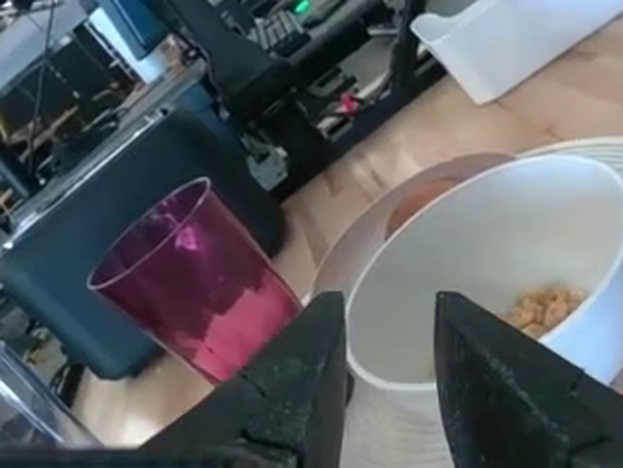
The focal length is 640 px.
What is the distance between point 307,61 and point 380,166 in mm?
528

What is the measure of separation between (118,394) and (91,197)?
0.658ft

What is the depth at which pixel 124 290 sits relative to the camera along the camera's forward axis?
33.4cm

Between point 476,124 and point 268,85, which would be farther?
point 268,85

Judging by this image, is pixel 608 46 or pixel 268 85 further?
pixel 268 85

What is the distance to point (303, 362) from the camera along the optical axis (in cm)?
7.7

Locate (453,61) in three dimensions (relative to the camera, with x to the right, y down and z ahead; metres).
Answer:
(0.133, -0.162, 0.589)

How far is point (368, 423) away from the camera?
374 millimetres

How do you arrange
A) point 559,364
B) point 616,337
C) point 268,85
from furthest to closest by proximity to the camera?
point 268,85 → point 616,337 → point 559,364

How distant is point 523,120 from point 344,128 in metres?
0.27

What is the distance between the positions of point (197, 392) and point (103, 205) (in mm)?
190

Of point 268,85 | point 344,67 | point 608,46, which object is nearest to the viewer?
point 608,46

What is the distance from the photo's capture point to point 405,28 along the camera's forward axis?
721 millimetres

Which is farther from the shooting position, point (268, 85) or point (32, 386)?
point (268, 85)

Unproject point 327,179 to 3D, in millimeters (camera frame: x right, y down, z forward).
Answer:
(19, -63, 730)

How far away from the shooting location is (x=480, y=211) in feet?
1.12

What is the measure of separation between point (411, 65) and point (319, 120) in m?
0.14

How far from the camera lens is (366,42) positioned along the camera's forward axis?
1137 mm

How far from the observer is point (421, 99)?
73.4 cm

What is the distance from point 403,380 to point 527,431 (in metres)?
0.26

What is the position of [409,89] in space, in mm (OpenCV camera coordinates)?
(118, -173, 750)

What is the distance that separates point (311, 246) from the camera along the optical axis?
616mm

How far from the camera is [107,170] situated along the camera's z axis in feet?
1.91
